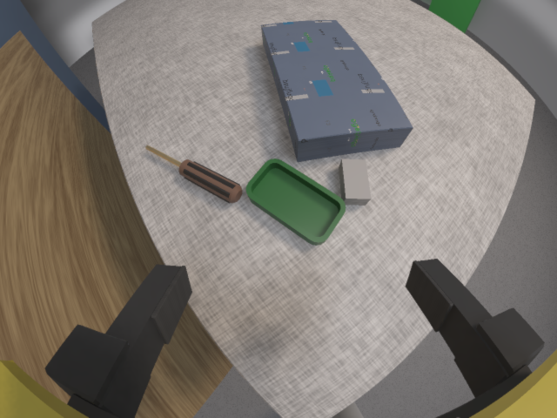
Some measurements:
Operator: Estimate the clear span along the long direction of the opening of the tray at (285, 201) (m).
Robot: 0.078
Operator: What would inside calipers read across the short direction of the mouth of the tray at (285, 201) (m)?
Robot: 0.038
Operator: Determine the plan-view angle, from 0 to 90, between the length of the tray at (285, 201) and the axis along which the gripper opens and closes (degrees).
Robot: 37
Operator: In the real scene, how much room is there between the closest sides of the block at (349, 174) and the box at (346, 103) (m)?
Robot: 0.013
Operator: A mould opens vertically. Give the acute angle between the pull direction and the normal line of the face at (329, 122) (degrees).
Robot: 0
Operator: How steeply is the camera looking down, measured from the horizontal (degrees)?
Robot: 71
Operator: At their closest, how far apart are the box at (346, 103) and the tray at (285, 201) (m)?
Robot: 0.014
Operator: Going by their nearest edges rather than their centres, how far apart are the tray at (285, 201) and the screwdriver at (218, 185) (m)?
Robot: 0.004
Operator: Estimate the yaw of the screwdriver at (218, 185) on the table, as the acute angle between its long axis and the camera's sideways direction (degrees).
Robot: 29
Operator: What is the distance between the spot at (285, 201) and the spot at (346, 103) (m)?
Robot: 0.117
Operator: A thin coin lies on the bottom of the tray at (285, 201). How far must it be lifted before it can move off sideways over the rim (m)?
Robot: 0.011
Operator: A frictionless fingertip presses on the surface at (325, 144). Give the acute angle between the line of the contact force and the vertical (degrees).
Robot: 90
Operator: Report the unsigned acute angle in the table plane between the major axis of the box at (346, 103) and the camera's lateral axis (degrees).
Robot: 79
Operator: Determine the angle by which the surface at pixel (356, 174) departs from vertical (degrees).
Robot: 90
